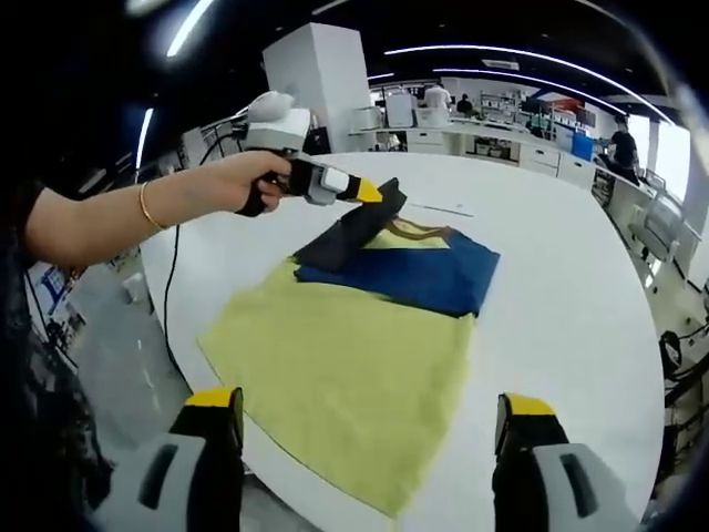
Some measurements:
Operator: is the camera less than 5 in away from the shirt located at x=366, y=320
Robot: No.
Operator: Is it the case that the white table located at x=554, y=254 is closer to the camera than point x=525, y=341?
Robot: No.
Operator: Which is closer: point x=454, y=104, point x=544, y=357?
Robot: point x=544, y=357
Operator: Please tell me the depth of point x=319, y=300 as seen from the camera. (in inches) Round it.
Robot: 13
Operator: Judge whether point x=454, y=310 lies more than 4 in away from the camera.
Robot: Yes.
Operator: Compared with point x=336, y=143, is point x=294, y=400 closer to the camera?
Robot: Yes.
Operator: Distance of the white table located at x=554, y=254 relative to point x=336, y=143 (inches)? Round it.
Robot: 111
Operator: Estimate the real-world distance between point x=544, y=357 and the shirt located at x=366, y=320. (in inches) Round it.
Robot: 9
